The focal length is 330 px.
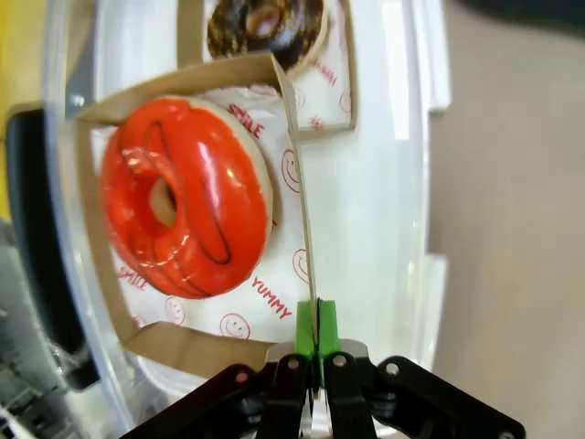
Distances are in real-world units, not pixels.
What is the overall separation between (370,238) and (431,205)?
0.175 feet

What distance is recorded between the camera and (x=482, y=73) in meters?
0.199

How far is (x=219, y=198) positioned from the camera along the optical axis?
0.378 feet

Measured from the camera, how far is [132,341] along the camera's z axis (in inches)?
7.01

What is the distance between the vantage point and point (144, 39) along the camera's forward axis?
0.861ft

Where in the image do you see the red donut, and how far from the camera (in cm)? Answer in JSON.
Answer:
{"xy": [187, 210], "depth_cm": 12.0}

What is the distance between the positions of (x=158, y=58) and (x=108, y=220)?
20.2 centimetres

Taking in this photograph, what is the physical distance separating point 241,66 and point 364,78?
134 mm

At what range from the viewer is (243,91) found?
0.430 feet

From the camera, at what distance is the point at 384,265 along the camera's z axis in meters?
0.250

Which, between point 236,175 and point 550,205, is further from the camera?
point 550,205

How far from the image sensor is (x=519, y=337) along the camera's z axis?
232mm

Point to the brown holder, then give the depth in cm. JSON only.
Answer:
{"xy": [297, 175], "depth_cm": 12.4}

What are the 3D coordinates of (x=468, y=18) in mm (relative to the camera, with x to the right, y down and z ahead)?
(132, -154, 190)

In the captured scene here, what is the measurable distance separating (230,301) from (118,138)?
96 mm

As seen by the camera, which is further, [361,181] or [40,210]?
[361,181]

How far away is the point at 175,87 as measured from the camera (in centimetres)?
13.2

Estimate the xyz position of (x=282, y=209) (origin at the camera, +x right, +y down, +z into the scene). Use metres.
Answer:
(-0.004, -0.006, 0.141)

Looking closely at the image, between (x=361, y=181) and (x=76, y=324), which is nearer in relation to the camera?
(x=76, y=324)

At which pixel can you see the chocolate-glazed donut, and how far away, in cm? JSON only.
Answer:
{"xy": [266, 31], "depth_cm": 20.8}
